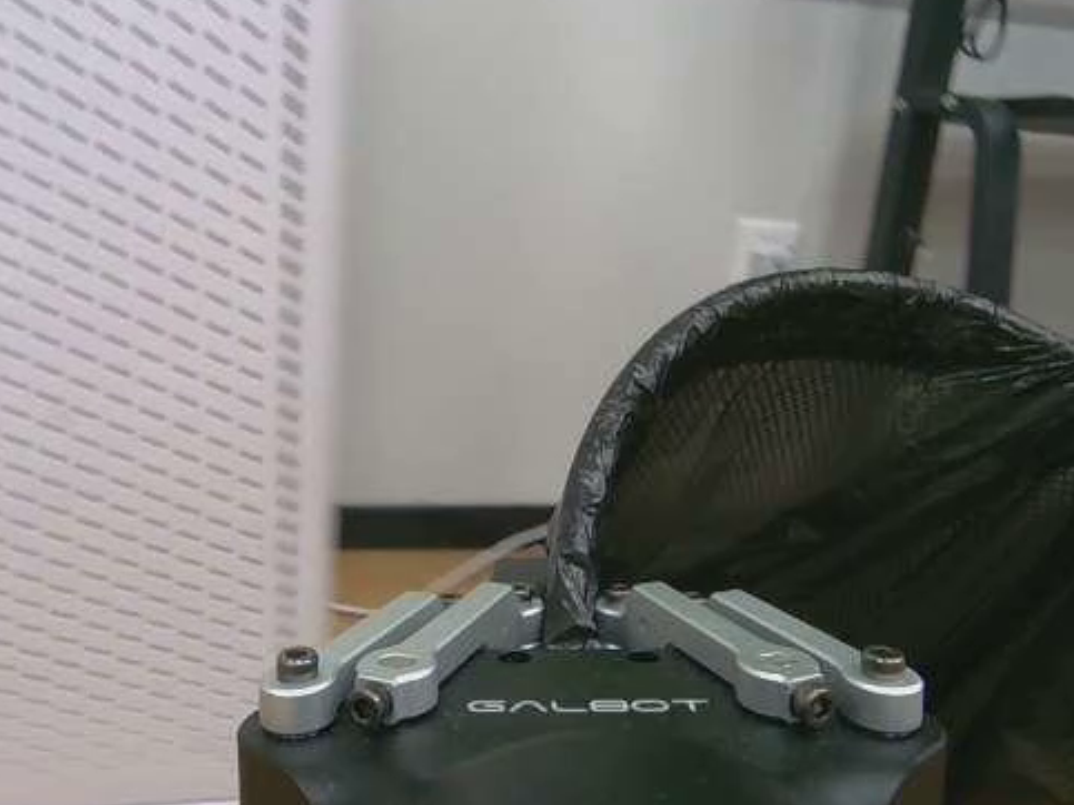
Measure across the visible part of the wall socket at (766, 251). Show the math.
Real size ≈ 7.6 cm
Edges: (734, 249), (796, 253)
Size in pixels = √((796 - 734)² + (253 - 249)²) = 62 px
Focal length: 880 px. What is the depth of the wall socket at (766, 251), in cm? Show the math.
Distance from the camera = focal length · real size / size in pixels = 880 · 7.6 / 62 = 107.9 cm
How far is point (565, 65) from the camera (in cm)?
97.6
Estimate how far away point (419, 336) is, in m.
1.033
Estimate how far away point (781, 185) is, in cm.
106.2
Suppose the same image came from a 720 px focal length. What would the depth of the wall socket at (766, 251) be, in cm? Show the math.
Distance from the camera = focal length · real size / size in pixels = 720 · 7.6 / 62 = 88.3 cm
